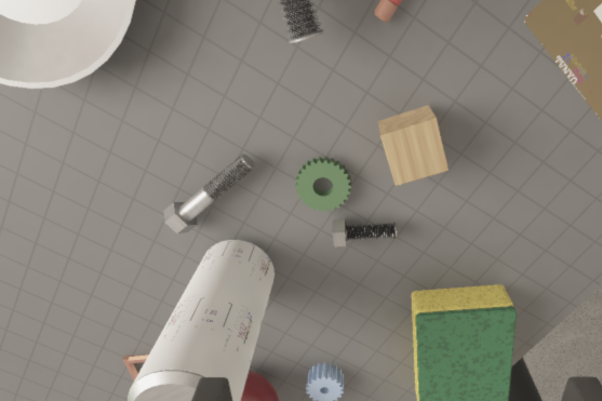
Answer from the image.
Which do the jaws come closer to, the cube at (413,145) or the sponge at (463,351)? The cube.
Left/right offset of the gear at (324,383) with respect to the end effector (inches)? Left 1.4 inches.
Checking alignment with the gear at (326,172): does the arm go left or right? Left.
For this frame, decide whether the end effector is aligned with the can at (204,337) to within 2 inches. No.
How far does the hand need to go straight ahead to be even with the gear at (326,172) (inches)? Approximately 6.9 inches.
